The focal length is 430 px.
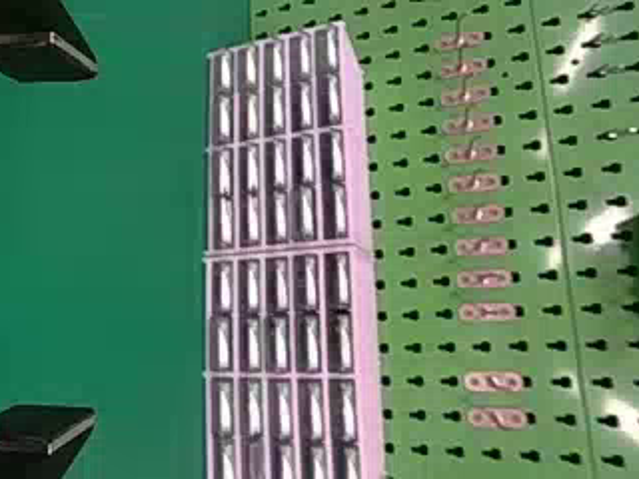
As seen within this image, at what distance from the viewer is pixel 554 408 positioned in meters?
0.571

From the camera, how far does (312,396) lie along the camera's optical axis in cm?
54.1

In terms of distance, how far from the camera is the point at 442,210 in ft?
2.197

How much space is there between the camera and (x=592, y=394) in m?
0.560

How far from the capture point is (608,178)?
59.2 cm

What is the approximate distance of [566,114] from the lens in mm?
631

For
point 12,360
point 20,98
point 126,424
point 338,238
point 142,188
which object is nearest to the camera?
point 12,360

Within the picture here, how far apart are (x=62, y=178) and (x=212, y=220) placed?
0.244m

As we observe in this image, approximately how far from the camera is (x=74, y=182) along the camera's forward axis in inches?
16.31

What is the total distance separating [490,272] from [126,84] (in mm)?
537

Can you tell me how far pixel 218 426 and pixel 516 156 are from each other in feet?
1.870

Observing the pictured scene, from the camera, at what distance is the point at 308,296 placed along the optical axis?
56.1 cm

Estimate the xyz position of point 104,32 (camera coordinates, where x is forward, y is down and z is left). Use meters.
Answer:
(0.469, -0.229, 0.238)

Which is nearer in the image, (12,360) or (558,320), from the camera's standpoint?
(12,360)

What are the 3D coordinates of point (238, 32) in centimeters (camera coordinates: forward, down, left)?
(80.1, -38.6, 15.2)

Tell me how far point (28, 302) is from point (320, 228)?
0.337 metres

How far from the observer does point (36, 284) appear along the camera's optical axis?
364 mm

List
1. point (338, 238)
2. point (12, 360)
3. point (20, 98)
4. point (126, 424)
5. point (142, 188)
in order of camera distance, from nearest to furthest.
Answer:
point (12, 360)
point (20, 98)
point (126, 424)
point (142, 188)
point (338, 238)

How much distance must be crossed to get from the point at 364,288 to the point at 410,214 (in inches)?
6.12

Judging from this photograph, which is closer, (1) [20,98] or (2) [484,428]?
(1) [20,98]

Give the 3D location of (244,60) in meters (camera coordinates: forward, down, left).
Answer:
(0.657, -0.273, 0.115)

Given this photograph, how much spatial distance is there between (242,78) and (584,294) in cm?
57.1
